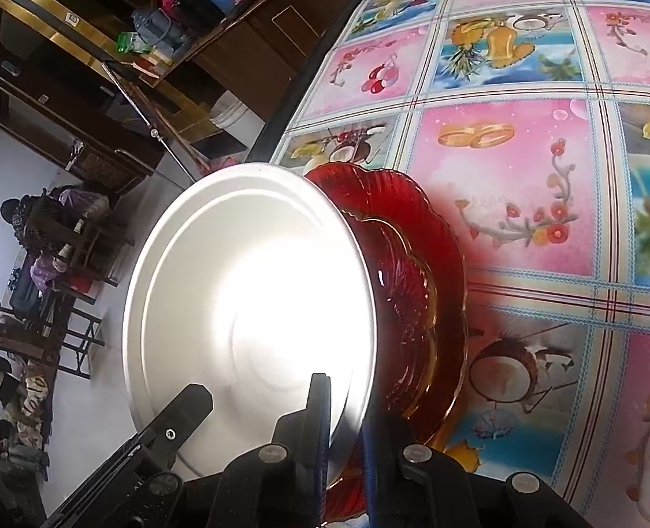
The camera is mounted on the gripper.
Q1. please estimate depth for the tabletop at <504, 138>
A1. 0.200 m

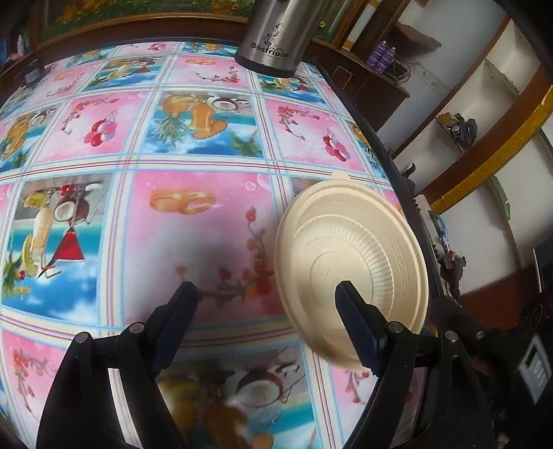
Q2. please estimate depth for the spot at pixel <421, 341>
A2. 0.065 m

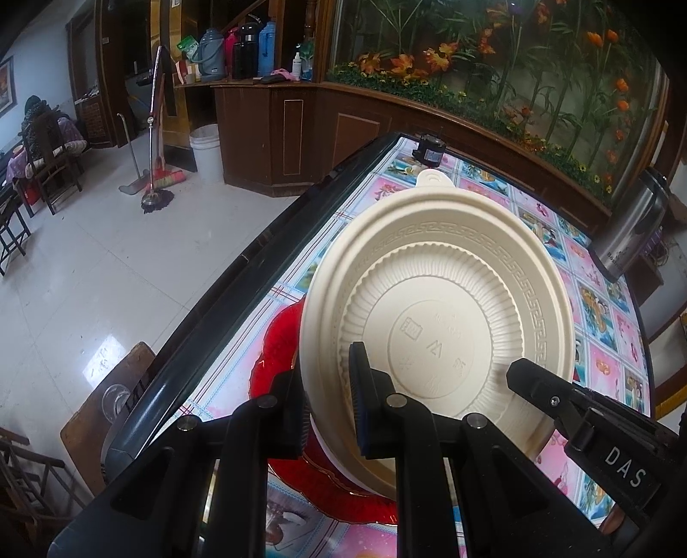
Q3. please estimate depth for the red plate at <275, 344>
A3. 0.186 m

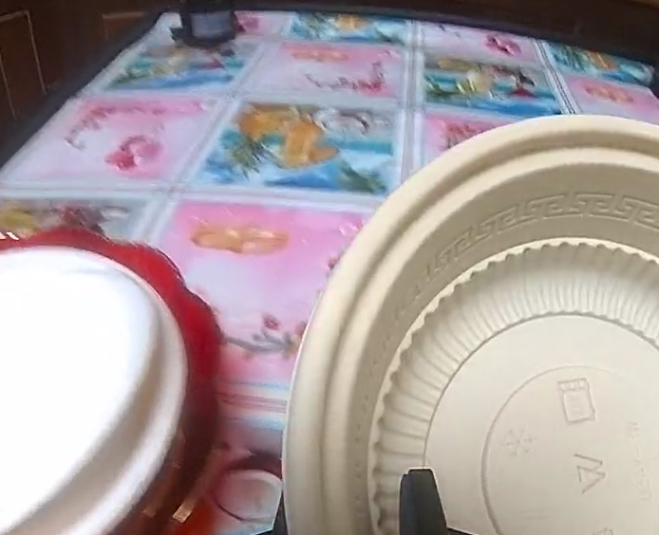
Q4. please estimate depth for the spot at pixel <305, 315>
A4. 0.285 m

